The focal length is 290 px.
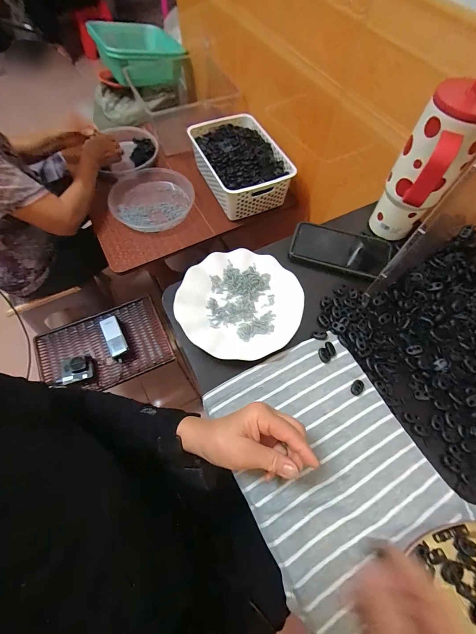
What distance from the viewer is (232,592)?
1.200 ft

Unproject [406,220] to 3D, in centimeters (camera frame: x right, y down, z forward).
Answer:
(27.9, -15.9, 47.8)

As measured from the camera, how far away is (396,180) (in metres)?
0.44

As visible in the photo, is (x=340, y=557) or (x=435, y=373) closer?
(x=340, y=557)

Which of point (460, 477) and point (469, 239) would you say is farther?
point (469, 239)

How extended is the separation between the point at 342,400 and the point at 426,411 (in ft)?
0.36

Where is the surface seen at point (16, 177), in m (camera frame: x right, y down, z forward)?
(-0.499, -0.313, 0.646)

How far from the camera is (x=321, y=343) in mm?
421

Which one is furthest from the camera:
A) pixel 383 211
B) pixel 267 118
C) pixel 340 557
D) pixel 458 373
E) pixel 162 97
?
pixel 162 97

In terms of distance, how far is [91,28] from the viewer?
1189mm

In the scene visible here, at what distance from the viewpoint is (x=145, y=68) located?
43.15 inches

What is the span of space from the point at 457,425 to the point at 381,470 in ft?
0.39

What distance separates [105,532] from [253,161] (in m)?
0.84

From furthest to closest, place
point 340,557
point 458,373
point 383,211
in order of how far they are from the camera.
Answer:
point 383,211
point 458,373
point 340,557

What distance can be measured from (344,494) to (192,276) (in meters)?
0.35

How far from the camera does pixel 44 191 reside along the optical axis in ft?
2.28

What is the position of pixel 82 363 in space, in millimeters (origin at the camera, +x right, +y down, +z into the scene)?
(-430, 128, 795)

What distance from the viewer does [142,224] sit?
79.8cm

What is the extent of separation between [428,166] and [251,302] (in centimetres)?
28.5

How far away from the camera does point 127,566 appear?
1.137 feet

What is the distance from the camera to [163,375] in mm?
850

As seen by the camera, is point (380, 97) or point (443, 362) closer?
point (443, 362)

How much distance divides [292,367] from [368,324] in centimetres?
13.5
